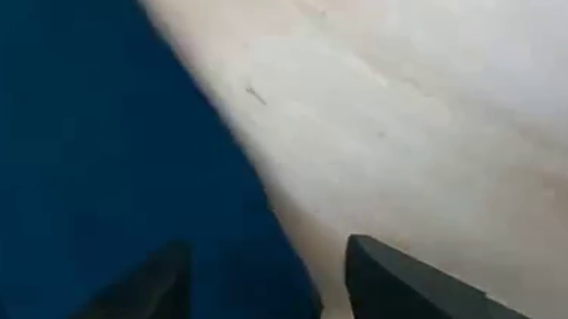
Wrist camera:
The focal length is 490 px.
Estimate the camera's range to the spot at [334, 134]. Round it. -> 12 cm.
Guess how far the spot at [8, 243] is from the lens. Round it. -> 17 cm.
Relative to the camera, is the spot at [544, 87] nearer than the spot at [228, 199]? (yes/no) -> Yes.
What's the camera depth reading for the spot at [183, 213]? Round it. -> 13 cm.
